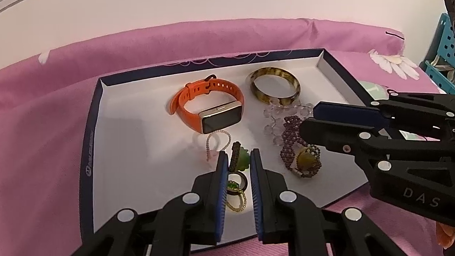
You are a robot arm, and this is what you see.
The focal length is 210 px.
Question: The orange smartwatch width? Answer in cm. Tell me briefly.
Answer: Roughly 7 cm.

Question: distance from camera to the orange smartwatch? Answer in cm. Tell me briefly.
Answer: 19 cm or so.

